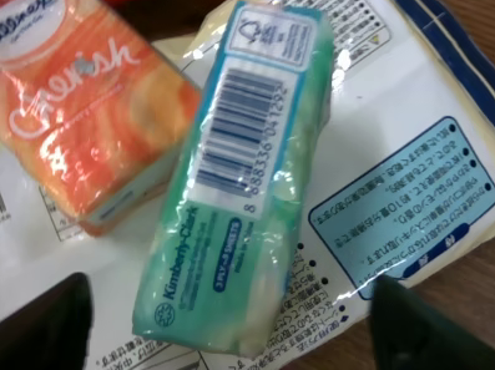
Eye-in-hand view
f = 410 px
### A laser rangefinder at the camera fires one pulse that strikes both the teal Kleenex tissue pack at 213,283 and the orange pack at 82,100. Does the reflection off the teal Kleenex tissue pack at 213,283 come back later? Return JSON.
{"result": "no"}

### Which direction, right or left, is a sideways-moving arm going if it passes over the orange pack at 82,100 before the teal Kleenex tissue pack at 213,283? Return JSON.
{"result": "right"}

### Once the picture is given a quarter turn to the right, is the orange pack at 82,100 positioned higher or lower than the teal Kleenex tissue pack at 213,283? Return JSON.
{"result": "higher"}

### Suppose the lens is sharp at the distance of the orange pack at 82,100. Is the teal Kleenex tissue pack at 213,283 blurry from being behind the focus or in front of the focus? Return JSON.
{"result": "in front of the focus"}

